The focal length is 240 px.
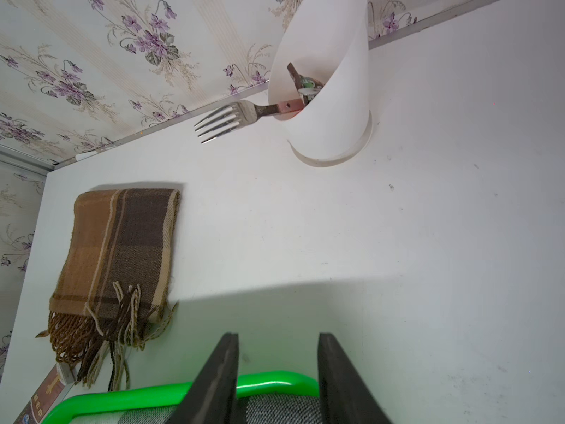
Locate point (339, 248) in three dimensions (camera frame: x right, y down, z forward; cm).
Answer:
(7.3, 4.4, 31.1)

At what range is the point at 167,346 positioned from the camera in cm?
35.7

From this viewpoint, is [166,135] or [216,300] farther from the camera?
[166,135]

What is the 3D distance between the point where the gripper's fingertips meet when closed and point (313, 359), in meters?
0.229

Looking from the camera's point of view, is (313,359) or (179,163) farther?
(179,163)

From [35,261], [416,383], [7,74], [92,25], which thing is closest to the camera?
[416,383]

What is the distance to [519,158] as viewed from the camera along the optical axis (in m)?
0.275

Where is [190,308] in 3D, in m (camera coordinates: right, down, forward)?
(-0.142, 0.139, 0.360)

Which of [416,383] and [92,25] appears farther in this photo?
[92,25]

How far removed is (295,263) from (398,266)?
126 mm

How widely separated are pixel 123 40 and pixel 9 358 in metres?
0.634

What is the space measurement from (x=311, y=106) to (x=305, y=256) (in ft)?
0.591

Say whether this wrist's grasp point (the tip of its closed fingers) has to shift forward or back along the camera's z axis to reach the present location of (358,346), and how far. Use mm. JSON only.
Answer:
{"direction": "forward", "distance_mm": 183}

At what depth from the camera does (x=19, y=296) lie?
1.852ft

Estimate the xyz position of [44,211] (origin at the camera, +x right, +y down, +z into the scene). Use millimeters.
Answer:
(-597, 0, 566)

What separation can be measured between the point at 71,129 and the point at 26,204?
0.886ft

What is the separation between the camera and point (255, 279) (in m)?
0.338

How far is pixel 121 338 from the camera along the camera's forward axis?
0.354 m

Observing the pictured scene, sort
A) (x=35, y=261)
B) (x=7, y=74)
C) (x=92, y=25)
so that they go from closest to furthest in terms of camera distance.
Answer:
1. (x=92, y=25)
2. (x=7, y=74)
3. (x=35, y=261)

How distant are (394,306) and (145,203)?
41.3 cm

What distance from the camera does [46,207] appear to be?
0.568 m

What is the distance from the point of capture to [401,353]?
264 millimetres

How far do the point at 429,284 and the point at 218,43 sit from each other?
0.446 meters

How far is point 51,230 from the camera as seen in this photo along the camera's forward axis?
53.8cm

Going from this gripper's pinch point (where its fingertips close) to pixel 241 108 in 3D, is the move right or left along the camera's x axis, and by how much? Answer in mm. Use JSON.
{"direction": "left", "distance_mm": 38}

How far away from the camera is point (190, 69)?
0.421m

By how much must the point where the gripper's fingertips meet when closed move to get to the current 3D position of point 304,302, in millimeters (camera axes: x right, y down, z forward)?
(31, 58, 214)
